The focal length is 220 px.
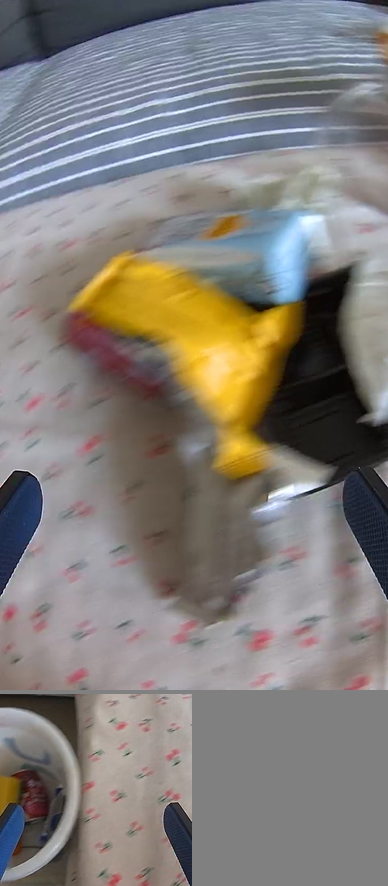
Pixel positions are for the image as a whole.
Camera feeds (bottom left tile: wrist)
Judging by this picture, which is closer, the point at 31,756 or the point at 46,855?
the point at 46,855

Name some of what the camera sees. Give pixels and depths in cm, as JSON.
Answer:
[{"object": "yellow packet", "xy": [0, 798], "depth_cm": 30.0}]

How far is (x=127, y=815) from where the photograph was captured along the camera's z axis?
0.185m

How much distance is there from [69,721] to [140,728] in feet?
1.123

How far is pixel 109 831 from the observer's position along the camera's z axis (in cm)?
18.2

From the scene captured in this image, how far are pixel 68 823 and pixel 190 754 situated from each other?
0.133m

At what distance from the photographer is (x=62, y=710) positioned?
52.2 cm

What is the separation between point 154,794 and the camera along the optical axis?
0.621 feet

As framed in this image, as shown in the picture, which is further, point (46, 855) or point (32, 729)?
point (32, 729)

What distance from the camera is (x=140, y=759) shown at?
0.658ft

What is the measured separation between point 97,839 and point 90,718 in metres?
0.124

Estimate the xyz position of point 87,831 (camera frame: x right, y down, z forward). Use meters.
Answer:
(-0.007, 0.035, 0.182)

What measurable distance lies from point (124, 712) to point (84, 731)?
0.048 meters

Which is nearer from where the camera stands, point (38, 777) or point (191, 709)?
point (191, 709)

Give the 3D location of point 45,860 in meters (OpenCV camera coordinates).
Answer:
(-0.042, 0.061, 0.177)

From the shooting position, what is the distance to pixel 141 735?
0.209 m

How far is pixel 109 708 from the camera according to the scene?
0.720 ft

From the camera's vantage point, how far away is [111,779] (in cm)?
19.5
